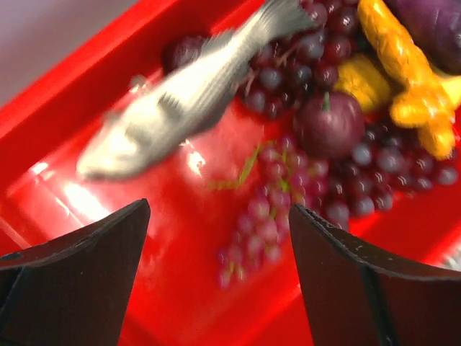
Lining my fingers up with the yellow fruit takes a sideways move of 13 cm right.
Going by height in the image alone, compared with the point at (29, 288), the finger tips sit higher.
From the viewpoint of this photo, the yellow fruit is 19 cm away.
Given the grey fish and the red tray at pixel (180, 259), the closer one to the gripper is the grey fish.
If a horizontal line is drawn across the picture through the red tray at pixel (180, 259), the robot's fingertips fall above it.
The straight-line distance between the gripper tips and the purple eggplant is 22 cm.
